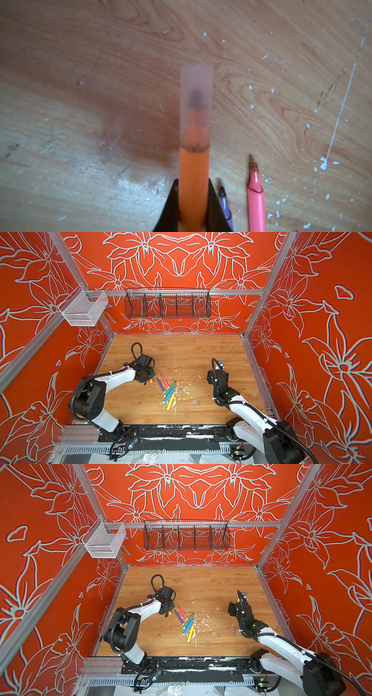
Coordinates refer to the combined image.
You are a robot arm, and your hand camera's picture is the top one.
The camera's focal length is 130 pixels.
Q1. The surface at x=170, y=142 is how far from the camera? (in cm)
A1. 11.6 centimetres

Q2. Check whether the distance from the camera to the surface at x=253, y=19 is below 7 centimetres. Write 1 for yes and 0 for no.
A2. 0

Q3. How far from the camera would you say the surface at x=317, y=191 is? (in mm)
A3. 166 millimetres

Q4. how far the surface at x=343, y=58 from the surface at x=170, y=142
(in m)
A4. 0.221 metres

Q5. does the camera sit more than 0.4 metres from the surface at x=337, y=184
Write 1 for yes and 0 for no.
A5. 0

